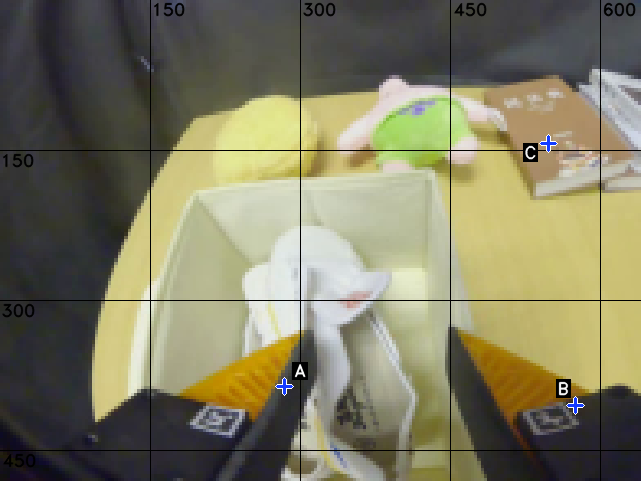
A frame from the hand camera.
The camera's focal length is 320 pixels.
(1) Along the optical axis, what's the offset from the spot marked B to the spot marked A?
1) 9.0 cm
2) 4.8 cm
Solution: 2
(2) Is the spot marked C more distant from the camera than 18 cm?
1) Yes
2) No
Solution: 1
